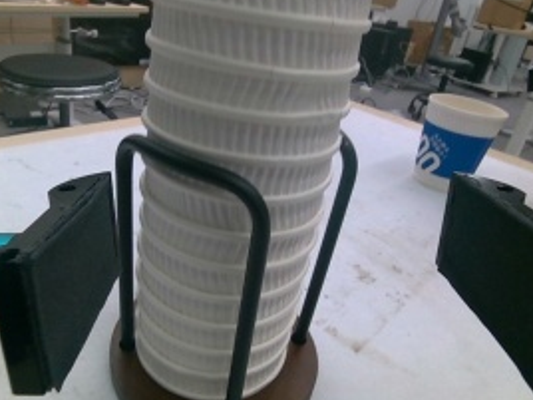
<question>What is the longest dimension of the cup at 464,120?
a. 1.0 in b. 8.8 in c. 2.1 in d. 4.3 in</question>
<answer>d. 4.3 in</answer>
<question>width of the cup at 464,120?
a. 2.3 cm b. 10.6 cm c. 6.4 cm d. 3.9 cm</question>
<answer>c. 6.4 cm</answer>
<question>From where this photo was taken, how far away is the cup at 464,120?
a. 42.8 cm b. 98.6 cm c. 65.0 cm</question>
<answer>a. 42.8 cm</answer>
